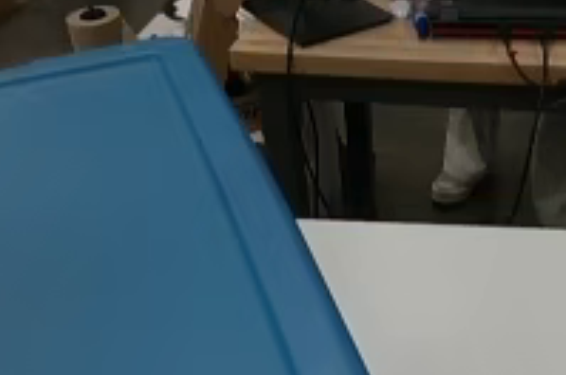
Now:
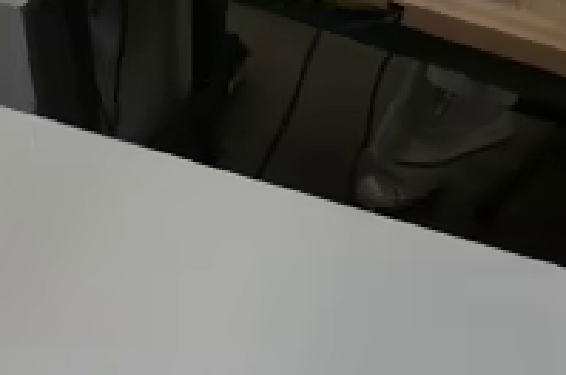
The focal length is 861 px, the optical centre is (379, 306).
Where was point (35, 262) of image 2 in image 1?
[494, 330]
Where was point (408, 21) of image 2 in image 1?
out of view
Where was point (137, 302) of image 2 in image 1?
out of view
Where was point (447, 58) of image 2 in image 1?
out of view
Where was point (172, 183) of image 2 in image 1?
[553, 248]
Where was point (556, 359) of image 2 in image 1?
out of view
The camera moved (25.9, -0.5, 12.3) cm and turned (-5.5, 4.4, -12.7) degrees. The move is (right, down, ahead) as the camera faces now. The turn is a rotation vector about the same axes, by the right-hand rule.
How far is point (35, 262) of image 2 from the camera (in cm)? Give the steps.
In image 1: (494, 330)
Lens distortion: small
Corrected for the turn = (494, 330) rotated by (5.5, -4.4, 12.7) degrees = (429, 265)
Parallax in x = 429 - 35 = 394 px
Pixels from centre = 429 - 379 = 50 px
Depth = (focal length * move right - pixels from centre * move ahead) / parallax = (861 * 25.9 - 50 * 12.3) / 394 = (22299.9 - 615) / 394 = 21684.9 / 394 = 55.0 cm
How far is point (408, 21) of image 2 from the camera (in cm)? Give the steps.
In image 1: out of view, so can't triangulate
Depth ~ 104.7 cm
